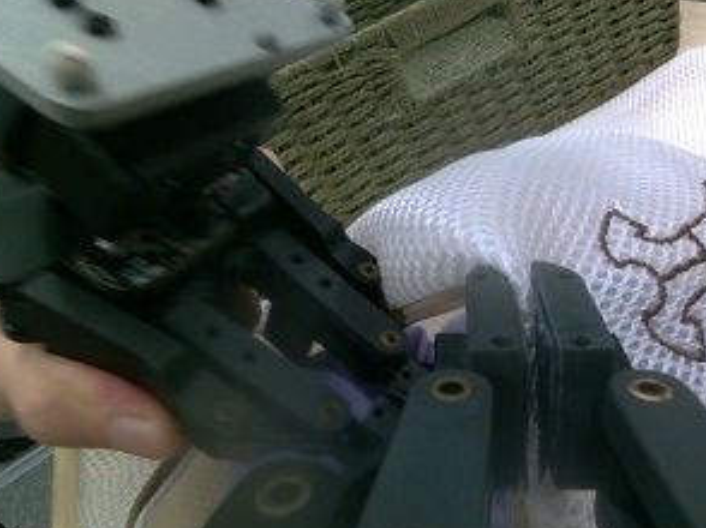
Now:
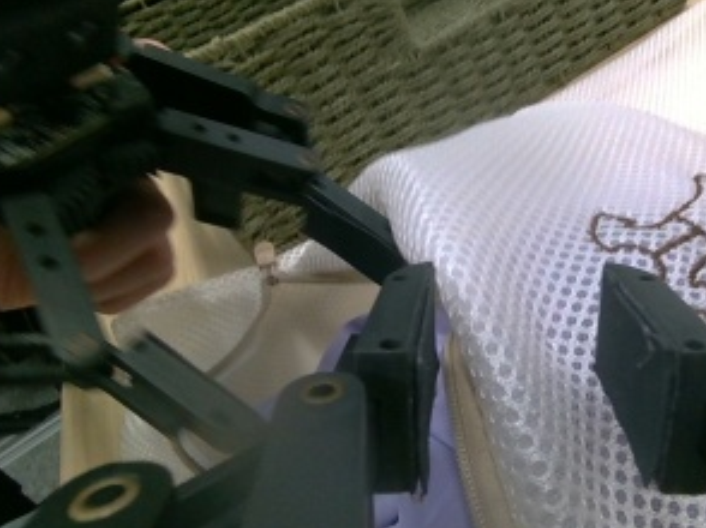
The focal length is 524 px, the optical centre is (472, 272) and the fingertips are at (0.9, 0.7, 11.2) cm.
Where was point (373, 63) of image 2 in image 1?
[372, 115]
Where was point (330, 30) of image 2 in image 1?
[330, 84]
